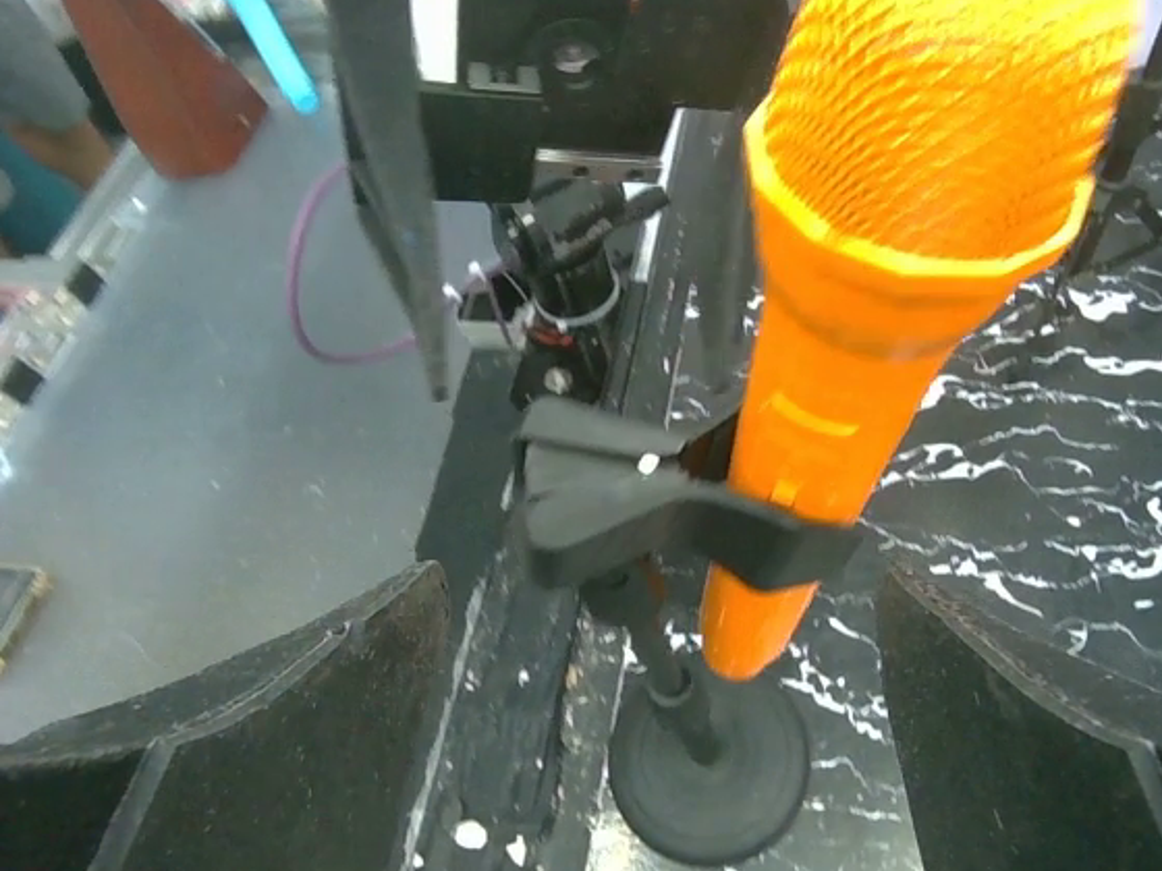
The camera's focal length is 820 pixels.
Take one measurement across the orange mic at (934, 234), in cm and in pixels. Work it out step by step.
Physical size ≈ 4.3 cm
Opposite edges: (753, 184), (1046, 266)
Apparent size = √((1046 − 753)² + (266 − 184)²) = 304 px
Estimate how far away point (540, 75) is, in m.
0.252
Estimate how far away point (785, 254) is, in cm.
12.3
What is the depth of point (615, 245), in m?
0.647
